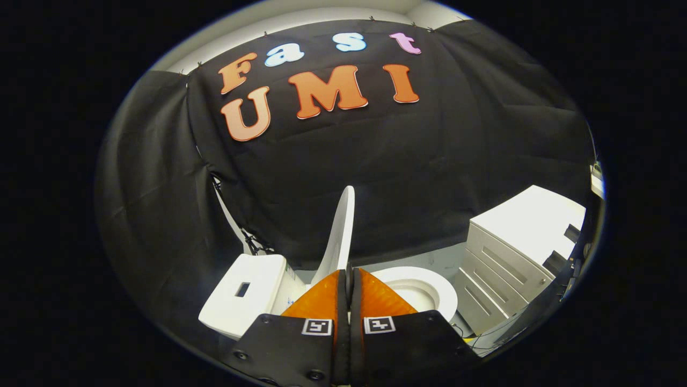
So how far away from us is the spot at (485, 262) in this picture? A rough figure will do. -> Approximately 48 cm.
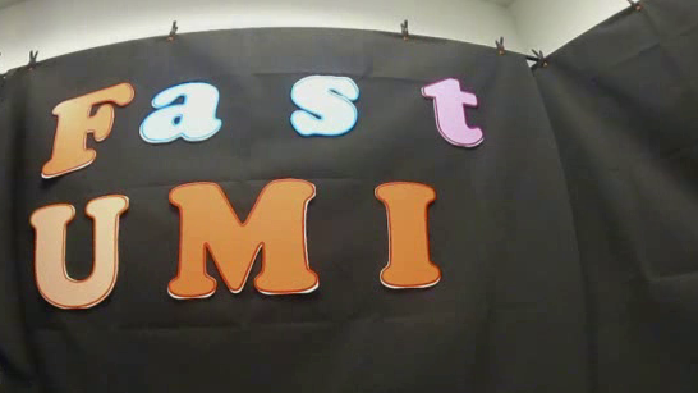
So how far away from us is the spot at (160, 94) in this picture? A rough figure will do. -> Approximately 121 cm.
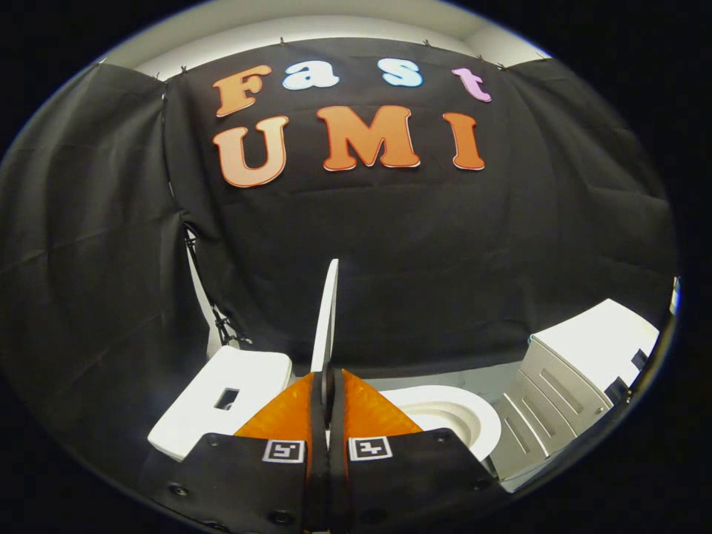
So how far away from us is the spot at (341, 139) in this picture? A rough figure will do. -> Approximately 90 cm.
